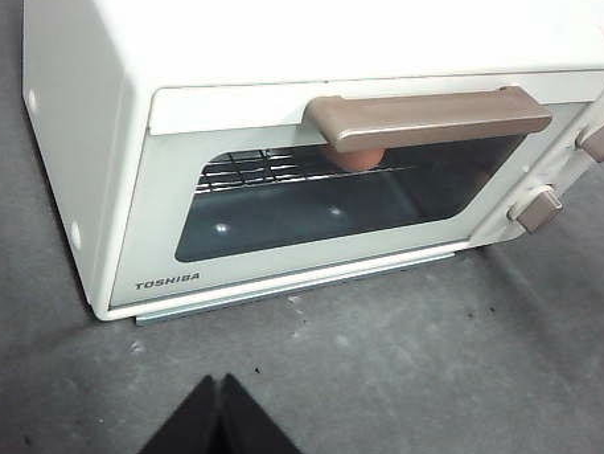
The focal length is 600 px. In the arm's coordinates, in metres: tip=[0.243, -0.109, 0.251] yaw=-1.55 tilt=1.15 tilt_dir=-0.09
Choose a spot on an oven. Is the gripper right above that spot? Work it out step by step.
Oven: pixel (317, 9)
Spot straight below the gripper: below the picture
Gap right in the picture ≈ 0.049 m
Gap up in the picture ≈ 0.215 m
Picture right, in the arm's axes = (cos(yaw), sin(yaw)) = (cos(-1.55), sin(-1.55)) = (0.021, -1.000)
Picture up, in the arm's axes = (-sin(yaw), cos(yaw)) = (1.000, 0.021)
Move = gap right · picture right + gap up · picture up = 0.049 · (0.021, -1.000) + 0.215 · (1.000, 0.021) = (0.216, -0.044) m
Target = tip + move = (0.243, -0.109) + (0.216, -0.044) = (0.459, -0.153) m
Distance to move = √(0.216² + (-0.044)²) = 0.220 m
Lined up (within 0.02 m)? 0.220 ≥ 0.02, so no
